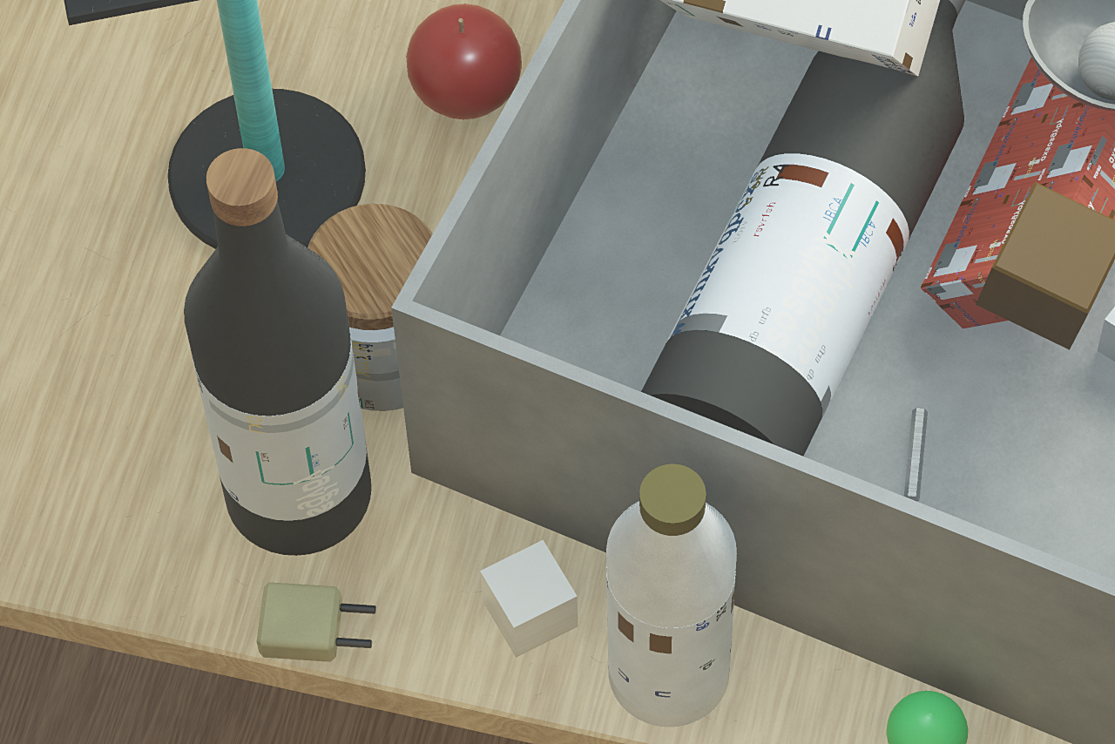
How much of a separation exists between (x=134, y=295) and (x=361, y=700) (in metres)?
0.260

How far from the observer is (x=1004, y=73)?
189.6 centimetres

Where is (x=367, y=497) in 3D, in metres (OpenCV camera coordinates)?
(-0.098, 0.064, 1.769)

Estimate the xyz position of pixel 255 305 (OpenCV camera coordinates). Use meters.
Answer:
(-0.138, -0.030, 1.576)

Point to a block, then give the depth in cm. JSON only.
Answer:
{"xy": [529, 598], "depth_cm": 171.0}

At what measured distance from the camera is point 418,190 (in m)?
1.870

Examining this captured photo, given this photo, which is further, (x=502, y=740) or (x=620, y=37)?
(x=502, y=740)

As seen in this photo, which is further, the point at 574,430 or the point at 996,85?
the point at 996,85

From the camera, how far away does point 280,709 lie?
2583 mm

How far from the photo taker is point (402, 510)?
5.826 ft

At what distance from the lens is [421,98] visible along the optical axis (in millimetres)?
1870

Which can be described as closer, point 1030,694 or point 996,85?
point 1030,694

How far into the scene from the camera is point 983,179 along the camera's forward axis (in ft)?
5.994

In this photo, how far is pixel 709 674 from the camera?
167.4 cm

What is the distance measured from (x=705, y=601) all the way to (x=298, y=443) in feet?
0.708

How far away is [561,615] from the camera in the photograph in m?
1.720

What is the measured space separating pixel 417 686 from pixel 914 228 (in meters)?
0.356

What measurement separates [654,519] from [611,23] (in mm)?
348
